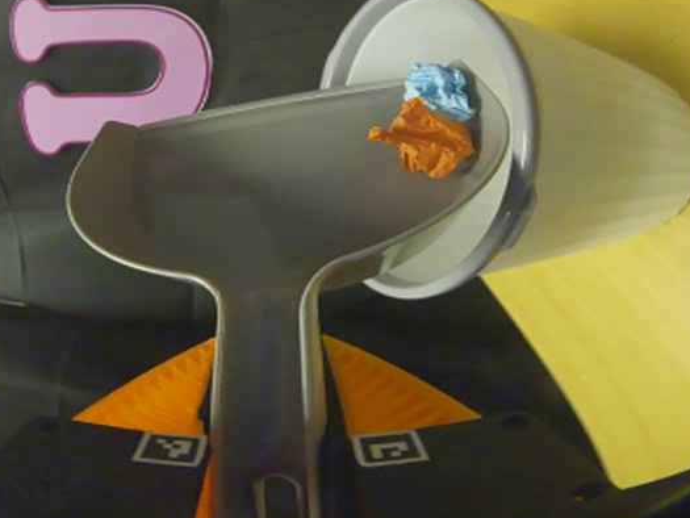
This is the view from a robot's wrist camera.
Estimate the camera's range to the spot at pixel (239, 418).
9.2 cm
Please compare the spot at pixel (301, 445) and the spot at pixel (163, 466) and say which is nearer to the camera.
the spot at pixel (163, 466)
What's the as-the-crow-flies distance from the spot at pixel (239, 418) to the spot at pixel (442, 434)?
4.6 cm
